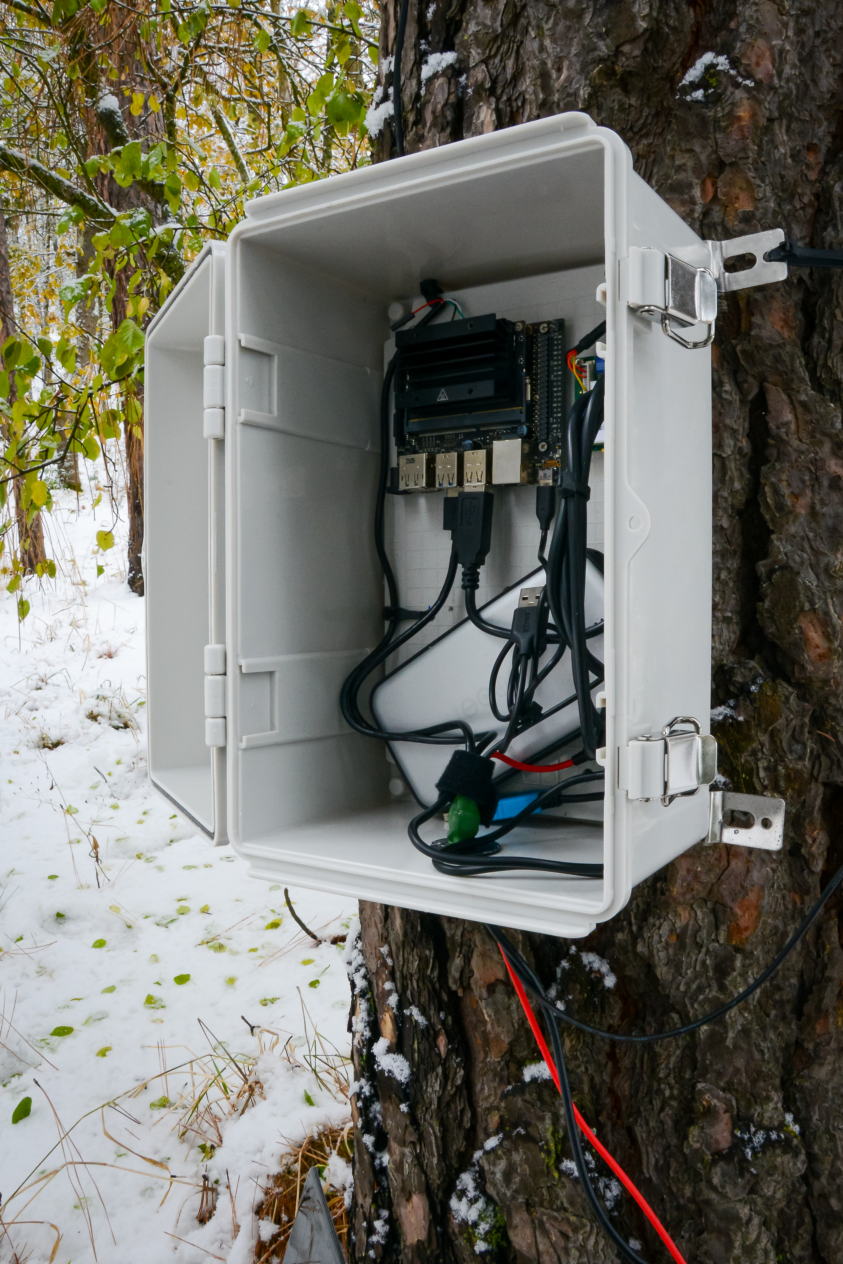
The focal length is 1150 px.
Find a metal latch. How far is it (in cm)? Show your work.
Position in the image: (672, 293)
Edge pixels: (629, 252), (713, 333)
Span in the image = √((713 - 629)² + (333 - 252)²) = 117 px
Physical span ≈ 3.7 cm
Depth = focal length · physical span / span in the image = 1150 · 3.7 / 117 = 36.4 cm
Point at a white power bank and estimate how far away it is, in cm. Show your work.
Position in the image: (469, 688)
Edge pixels: (391, 746), (601, 602)
Span in the image = √((601 - 391)² + (746 - 602)²) = 255 px
Physical span ≈ 11.3 cm
Depth = focal length · physical span / span in the image = 1150 · 11.3 / 255 = 51.0 cm
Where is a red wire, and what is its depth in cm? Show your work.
Position in the image: (534, 765)
Edge pixels: (492, 757), (572, 767)
Span in the image = √((572 - 492)² + (767 - 757)²) = 81 px
Physical span ≈ 3.3 cm
Depth = focal length · physical span / span in the image = 1150 · 3.3 / 81 = 46.9 cm
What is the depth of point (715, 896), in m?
0.461
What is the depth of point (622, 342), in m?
0.356
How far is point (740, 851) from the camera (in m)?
0.460
